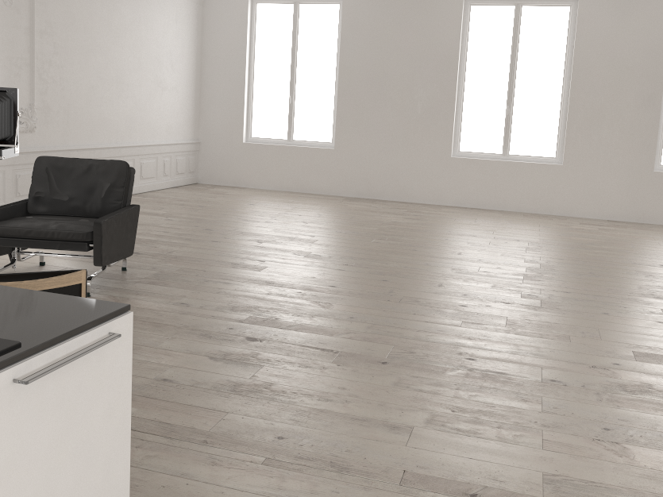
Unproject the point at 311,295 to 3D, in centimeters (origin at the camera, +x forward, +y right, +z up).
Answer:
(565, -16, -38)

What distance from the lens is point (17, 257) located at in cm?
566

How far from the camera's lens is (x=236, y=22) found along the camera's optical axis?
12.4m

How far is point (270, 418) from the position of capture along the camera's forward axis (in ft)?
11.2

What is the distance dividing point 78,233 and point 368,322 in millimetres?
2212

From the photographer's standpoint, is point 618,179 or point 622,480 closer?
point 622,480

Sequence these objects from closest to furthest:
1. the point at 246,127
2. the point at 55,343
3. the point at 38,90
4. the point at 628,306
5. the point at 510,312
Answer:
the point at 55,343 < the point at 510,312 < the point at 628,306 < the point at 38,90 < the point at 246,127

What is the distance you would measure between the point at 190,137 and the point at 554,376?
9.72 metres

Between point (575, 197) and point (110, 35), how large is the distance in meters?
7.59

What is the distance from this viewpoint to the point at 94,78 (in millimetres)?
9721

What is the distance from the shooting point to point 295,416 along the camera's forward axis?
3.45 meters

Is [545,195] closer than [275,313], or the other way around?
[275,313]

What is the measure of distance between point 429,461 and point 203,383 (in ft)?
4.32

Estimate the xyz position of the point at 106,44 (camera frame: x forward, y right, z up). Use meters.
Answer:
(9.88, -3.24, 2.93)

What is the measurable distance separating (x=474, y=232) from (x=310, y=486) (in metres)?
6.82

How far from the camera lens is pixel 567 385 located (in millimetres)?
4060

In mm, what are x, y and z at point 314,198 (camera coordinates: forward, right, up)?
(11895, -298, 860)

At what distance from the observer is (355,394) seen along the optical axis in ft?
12.3

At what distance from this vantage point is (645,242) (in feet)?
30.2

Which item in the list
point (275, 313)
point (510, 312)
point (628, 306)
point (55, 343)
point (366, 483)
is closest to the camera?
point (55, 343)

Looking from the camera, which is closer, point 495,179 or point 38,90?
point 38,90

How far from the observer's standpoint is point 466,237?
28.9 feet

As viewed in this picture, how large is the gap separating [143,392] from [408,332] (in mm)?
1945
